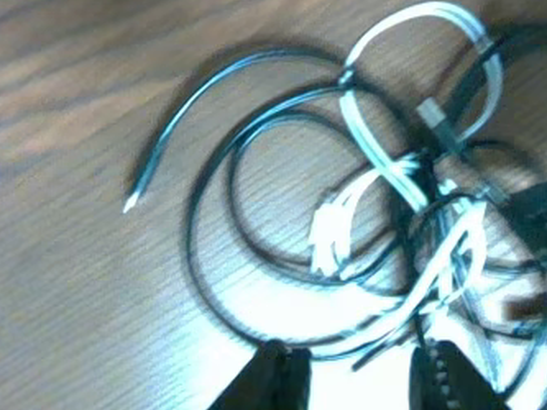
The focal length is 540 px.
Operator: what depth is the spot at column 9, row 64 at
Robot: About 10.0 inches.
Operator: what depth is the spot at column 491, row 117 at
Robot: About 10.3 inches.
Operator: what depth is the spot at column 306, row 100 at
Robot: About 10.2 inches.
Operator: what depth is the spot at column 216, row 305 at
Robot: About 10.4 inches.
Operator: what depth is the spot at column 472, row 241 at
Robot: About 10.4 inches.
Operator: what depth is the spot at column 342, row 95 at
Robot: About 10.2 inches.
